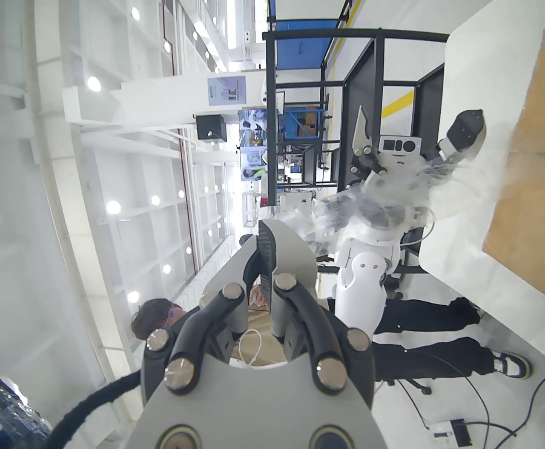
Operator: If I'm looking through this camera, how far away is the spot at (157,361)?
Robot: 62 mm
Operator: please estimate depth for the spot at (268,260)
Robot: 104 mm
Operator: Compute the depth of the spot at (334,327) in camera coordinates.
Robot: 74 mm
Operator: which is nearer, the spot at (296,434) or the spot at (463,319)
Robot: the spot at (296,434)
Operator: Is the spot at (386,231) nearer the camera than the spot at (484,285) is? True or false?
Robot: true
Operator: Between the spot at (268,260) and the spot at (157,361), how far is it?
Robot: 59 mm
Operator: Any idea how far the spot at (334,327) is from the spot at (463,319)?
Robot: 1164 mm
